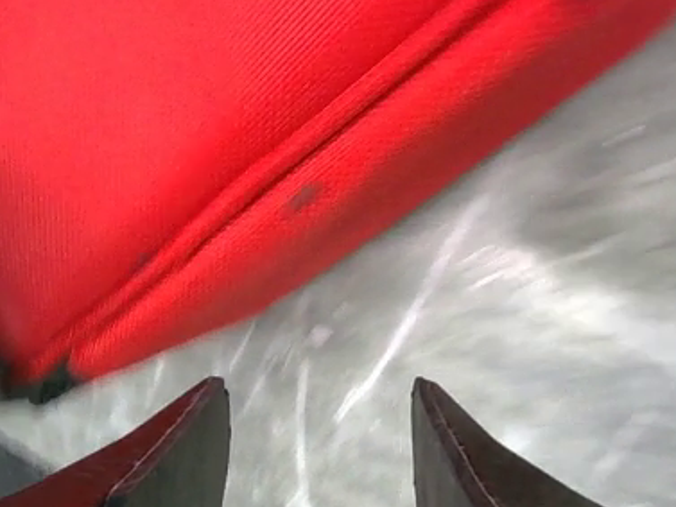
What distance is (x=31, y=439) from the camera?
381 mm

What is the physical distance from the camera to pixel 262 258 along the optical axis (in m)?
0.163

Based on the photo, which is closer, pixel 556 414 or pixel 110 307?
pixel 110 307

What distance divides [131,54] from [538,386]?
0.489ft

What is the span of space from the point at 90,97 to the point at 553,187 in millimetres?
125

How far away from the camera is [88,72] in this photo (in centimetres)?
15.3

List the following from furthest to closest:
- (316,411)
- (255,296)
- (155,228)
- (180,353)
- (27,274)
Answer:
(180,353)
(316,411)
(255,296)
(27,274)
(155,228)

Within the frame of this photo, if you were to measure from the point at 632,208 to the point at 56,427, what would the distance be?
1.000 feet

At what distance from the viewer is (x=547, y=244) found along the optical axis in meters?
0.206

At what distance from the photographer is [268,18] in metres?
0.130

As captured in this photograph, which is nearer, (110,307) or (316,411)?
(110,307)

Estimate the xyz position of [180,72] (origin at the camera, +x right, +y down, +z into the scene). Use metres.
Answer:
(-0.031, -0.036, 0.143)

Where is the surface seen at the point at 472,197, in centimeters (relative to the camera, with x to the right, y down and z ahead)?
(4.1, -1.7, 21.6)

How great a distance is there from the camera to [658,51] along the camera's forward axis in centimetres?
18.1

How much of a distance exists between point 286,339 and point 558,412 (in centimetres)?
10.4

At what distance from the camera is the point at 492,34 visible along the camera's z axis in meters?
0.121

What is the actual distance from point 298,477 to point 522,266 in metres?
0.131

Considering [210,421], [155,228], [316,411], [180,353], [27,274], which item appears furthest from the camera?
[180,353]

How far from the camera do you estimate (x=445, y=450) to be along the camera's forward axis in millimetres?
101

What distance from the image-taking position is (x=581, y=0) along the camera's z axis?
0.389 feet

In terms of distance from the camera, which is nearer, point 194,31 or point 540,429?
point 194,31

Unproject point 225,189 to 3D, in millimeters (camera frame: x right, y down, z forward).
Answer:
(-24, -13, 150)

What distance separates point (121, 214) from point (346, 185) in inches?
2.14
